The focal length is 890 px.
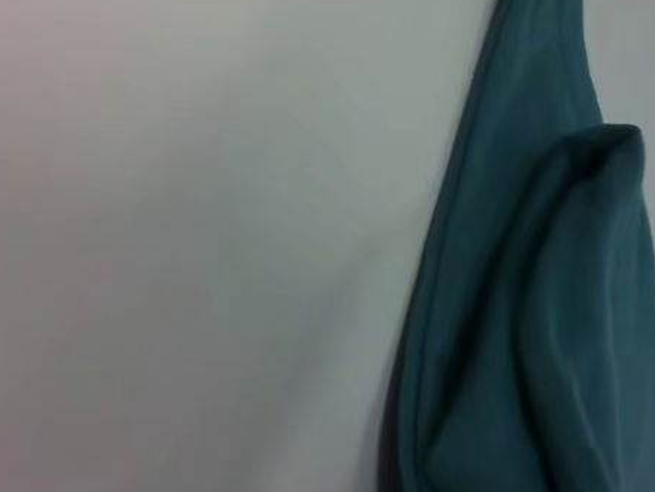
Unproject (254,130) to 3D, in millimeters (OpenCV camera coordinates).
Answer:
(-12, -19, 144)

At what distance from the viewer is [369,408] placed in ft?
0.581

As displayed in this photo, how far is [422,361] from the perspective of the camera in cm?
19.2

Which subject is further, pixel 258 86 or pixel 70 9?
pixel 258 86

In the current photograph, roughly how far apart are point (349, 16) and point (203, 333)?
0.075 m

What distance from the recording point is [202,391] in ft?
0.428

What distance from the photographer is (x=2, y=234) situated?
10.1 centimetres

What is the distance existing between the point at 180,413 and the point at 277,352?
1.01 inches

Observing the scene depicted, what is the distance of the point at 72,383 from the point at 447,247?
0.116 metres

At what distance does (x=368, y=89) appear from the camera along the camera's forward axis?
0.589 feet

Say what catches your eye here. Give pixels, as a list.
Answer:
- shirt (556,355)

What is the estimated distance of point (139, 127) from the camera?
4.72 inches

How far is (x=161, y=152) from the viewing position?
0.406ft

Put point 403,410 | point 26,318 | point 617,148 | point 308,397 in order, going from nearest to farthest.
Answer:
1. point 26,318
2. point 308,397
3. point 403,410
4. point 617,148

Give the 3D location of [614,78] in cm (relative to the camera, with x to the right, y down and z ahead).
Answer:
(12.6, -7.4, 38.6)

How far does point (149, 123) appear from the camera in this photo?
0.122m

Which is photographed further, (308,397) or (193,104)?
(308,397)

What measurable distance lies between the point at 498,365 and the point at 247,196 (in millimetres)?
82
